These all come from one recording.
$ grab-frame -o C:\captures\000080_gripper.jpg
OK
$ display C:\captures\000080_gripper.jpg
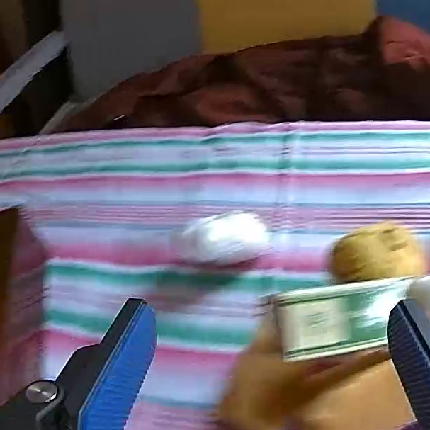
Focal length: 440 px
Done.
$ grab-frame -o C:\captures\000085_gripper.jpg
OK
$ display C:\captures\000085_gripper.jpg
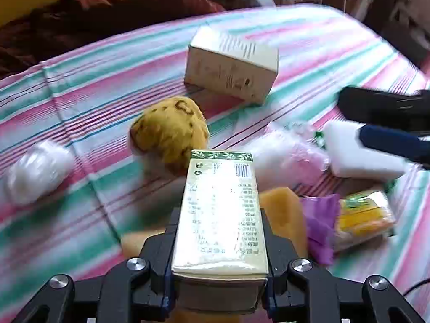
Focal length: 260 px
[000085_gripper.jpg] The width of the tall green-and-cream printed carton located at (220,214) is 3.1 centimeters.
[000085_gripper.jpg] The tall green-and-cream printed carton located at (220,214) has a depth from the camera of 9.2 centimeters.
